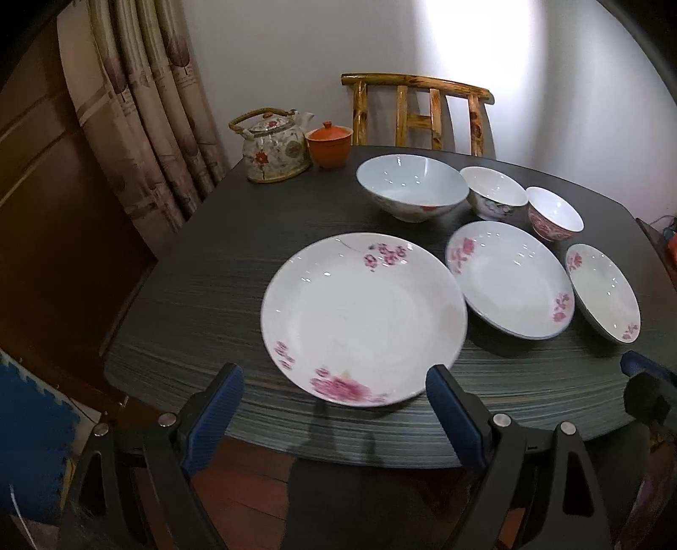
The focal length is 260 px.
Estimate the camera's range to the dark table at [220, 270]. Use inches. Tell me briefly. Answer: The camera is 12.2 inches from the dark table at [220, 270].
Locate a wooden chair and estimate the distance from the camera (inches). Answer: [436, 116], 20.8 inches
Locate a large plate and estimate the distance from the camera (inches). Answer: [363, 321], 9.6 inches
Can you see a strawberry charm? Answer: no
